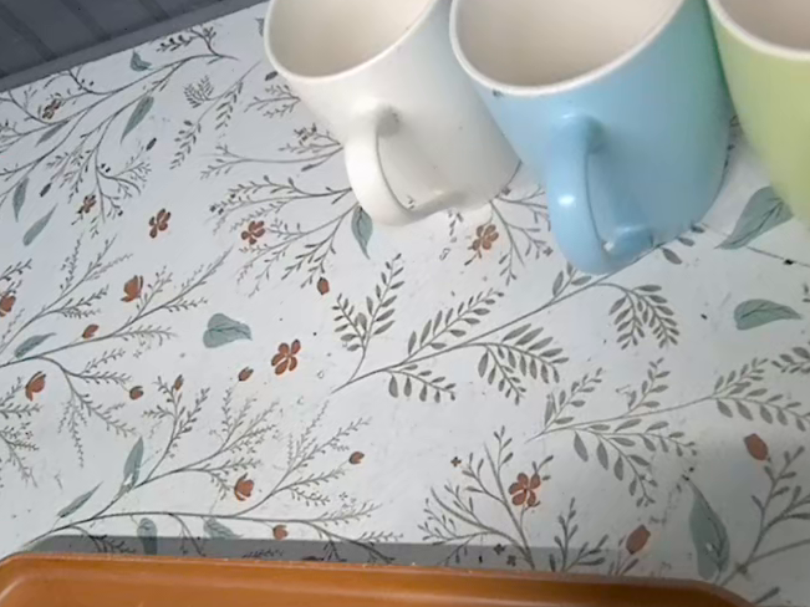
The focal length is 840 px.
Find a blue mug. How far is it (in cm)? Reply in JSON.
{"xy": [576, 20], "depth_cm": 30.7}
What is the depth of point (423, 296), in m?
0.38
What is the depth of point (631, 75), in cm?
24.3
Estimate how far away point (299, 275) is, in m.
0.41
